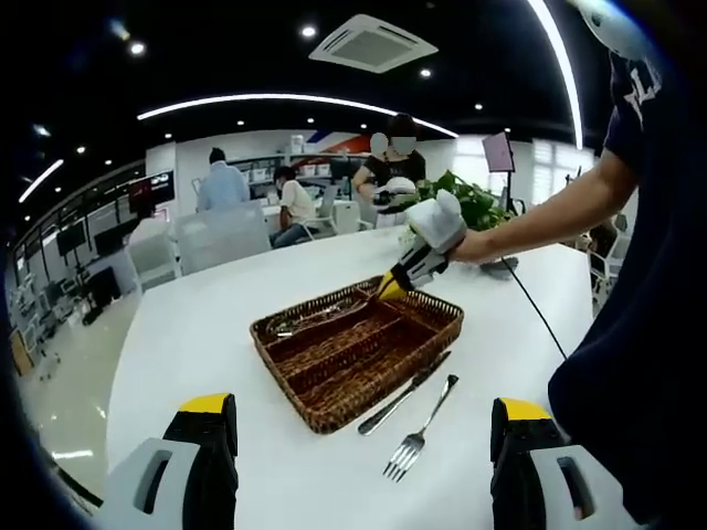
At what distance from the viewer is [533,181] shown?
3.329 meters

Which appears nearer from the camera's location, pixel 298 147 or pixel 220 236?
pixel 220 236

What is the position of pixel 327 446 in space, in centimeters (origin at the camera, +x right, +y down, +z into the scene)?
(-4.9, 20.4, 24.1)

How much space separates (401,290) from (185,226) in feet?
3.242

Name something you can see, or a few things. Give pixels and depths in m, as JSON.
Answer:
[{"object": "fork", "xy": [418, 437], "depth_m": 0.239}, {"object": "table knife", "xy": [404, 392], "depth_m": 0.323}, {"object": "white table", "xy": [198, 331], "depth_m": 0.448}]

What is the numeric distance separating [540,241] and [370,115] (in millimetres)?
5412

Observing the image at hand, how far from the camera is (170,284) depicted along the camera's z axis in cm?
70.7

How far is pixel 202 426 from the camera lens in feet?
0.202

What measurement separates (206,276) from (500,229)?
0.954 m

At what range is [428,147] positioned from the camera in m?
5.022

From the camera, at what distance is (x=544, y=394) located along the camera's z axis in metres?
0.272

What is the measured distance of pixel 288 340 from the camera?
0.377 meters

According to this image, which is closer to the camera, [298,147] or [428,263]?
[428,263]

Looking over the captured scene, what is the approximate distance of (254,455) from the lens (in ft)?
0.702

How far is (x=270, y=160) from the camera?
408.2 centimetres

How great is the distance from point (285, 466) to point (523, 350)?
45.4 cm

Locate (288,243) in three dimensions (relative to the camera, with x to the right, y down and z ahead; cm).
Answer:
(-75.9, -40.7, 217.1)

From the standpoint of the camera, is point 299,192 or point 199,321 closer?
point 199,321
